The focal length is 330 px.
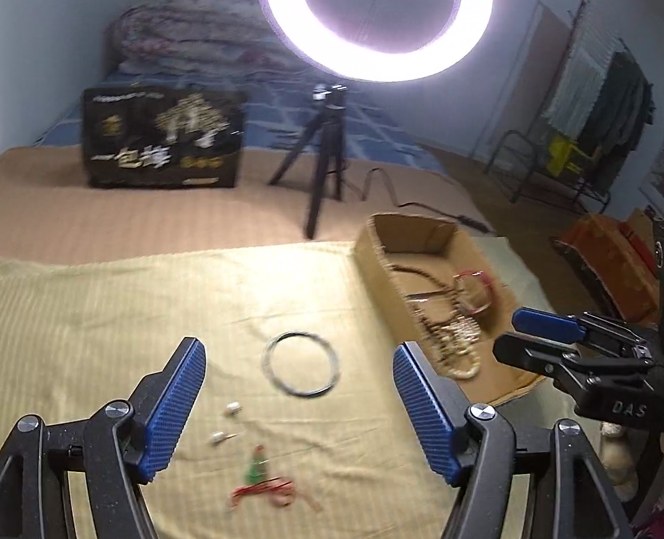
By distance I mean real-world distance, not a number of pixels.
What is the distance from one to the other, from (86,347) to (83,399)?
2.05 inches

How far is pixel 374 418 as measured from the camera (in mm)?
281

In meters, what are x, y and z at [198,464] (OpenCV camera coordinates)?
(-0.098, 0.152, 0.206)

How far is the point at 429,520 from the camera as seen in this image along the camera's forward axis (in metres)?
0.22

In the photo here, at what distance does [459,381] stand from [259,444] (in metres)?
0.22

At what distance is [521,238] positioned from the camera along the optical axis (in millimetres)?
1452

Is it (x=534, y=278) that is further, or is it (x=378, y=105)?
(x=378, y=105)

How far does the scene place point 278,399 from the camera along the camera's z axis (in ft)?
0.88

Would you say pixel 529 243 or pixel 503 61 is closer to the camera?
pixel 529 243

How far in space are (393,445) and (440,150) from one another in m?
2.07

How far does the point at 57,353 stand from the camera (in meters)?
0.21

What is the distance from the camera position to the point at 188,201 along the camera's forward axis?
1.360 feet

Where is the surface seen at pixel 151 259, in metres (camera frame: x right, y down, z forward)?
(-0.197, -0.010, 0.322)

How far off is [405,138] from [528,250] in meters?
0.91

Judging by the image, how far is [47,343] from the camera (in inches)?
8.32

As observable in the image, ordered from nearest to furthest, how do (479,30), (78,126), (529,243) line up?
(479,30) → (78,126) → (529,243)

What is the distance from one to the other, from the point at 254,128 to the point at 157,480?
68.1 cm

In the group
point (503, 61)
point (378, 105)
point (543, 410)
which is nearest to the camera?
point (543, 410)

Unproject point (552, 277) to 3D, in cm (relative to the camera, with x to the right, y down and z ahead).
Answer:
(104.3, 4.5, 129.5)

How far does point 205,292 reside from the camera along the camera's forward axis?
320 mm

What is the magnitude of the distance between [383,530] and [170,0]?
124.5cm

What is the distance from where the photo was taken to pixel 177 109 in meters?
0.35

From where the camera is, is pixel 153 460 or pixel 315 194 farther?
pixel 315 194
